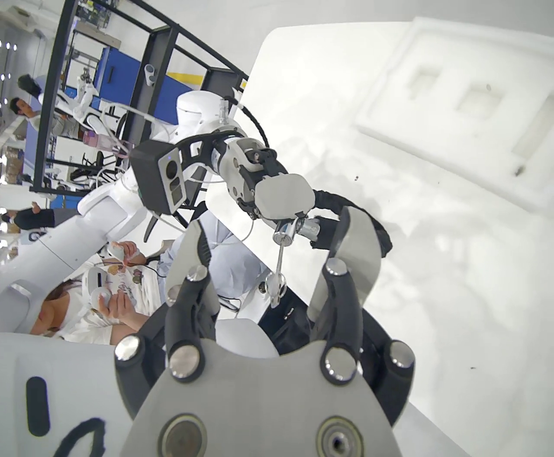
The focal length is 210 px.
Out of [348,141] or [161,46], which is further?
[161,46]

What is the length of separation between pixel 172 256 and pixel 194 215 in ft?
0.725

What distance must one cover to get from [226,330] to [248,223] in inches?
11.17

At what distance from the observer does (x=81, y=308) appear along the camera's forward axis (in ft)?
2.199

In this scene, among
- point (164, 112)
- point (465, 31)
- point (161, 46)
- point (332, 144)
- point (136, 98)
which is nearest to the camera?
point (465, 31)

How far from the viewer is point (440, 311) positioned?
0.312 metres

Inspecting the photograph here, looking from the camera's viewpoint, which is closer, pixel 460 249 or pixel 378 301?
pixel 460 249

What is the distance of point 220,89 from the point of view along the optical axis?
3.473ft

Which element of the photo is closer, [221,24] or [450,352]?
[450,352]

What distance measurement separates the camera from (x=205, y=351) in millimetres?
60

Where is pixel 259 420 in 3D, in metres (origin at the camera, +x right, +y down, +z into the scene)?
(-0.002, 0.049, 0.047)

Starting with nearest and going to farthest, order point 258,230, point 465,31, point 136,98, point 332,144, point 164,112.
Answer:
point 465,31 < point 332,144 < point 258,230 < point 136,98 < point 164,112

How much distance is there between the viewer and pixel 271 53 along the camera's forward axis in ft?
1.874

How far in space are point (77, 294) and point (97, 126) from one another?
6.516 ft

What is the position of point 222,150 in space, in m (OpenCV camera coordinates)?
(-0.058, -0.083, 0.251)

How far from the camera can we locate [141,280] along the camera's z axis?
0.807m

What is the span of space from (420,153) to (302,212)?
27.5cm

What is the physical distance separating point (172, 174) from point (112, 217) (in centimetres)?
28.5

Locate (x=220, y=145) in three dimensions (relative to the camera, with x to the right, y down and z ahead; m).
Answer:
(-0.062, -0.090, 0.255)

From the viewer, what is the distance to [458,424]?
10.74 inches

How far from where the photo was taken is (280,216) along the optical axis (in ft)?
0.595

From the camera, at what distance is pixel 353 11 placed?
102.4cm

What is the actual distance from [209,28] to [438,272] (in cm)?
257.2
